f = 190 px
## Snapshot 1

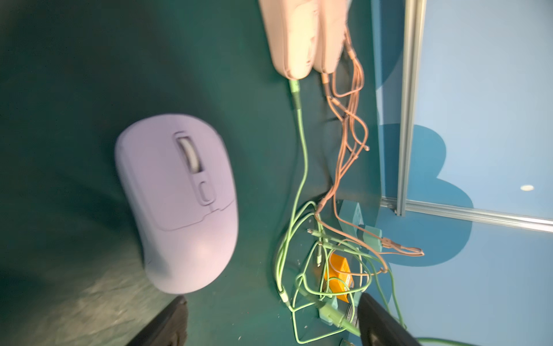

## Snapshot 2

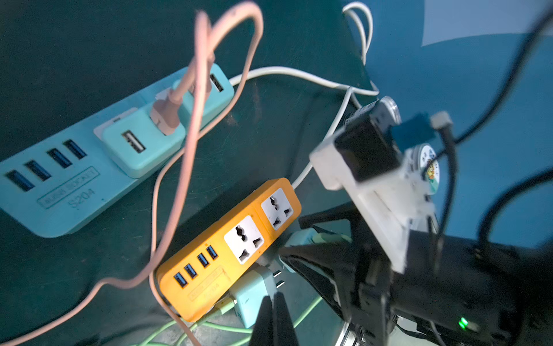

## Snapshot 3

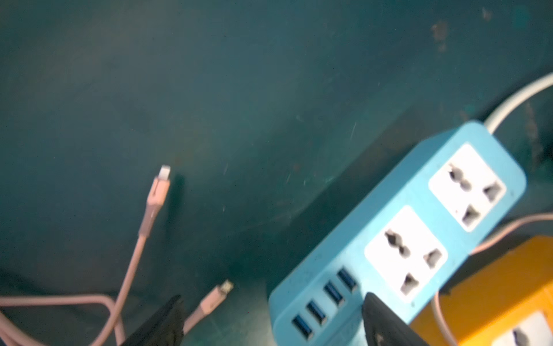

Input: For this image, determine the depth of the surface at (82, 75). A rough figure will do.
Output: 13 centimetres
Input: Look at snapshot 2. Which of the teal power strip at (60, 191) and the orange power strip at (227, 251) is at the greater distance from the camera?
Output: The orange power strip
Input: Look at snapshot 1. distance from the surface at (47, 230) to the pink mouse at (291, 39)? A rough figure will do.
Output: 19 centimetres
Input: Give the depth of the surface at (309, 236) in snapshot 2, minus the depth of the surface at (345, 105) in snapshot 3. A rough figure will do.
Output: 9 centimetres
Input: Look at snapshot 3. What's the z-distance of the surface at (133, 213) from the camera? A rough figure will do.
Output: 12 centimetres
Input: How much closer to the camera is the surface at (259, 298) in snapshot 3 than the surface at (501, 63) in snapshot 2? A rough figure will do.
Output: 18 centimetres
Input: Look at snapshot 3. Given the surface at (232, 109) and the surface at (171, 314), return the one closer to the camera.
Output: The surface at (171, 314)
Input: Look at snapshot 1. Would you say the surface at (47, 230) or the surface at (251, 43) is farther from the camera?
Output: The surface at (251, 43)
